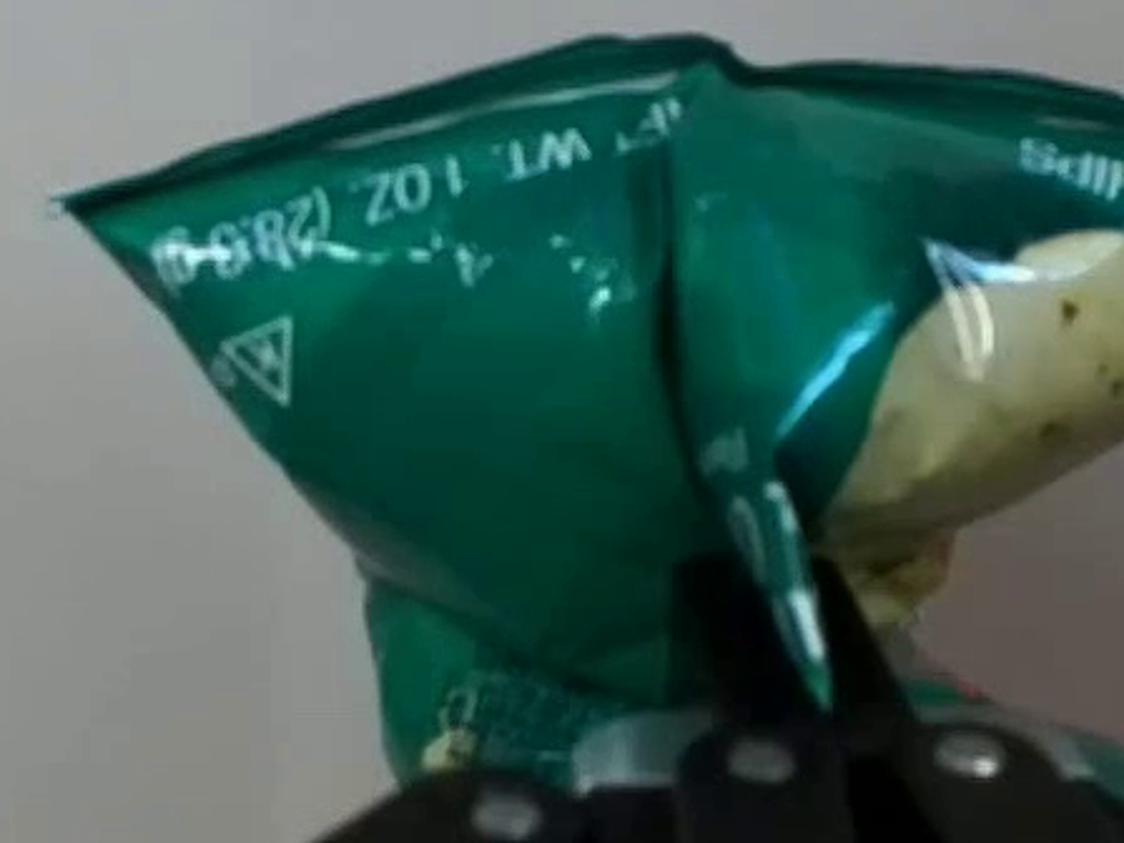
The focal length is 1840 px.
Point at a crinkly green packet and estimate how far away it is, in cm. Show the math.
Location: (641, 304)
Edges: (697, 39), (886, 624)
Size in pixels = √((886 - 697)² + (624 - 39)²) = 615 px
Real size ≈ 5.3 cm
Depth = focal length · real size / size in pixels = 1840 · 5.3 / 615 = 15.9 cm
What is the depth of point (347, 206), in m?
0.150
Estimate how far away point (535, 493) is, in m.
0.151
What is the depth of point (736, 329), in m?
0.142
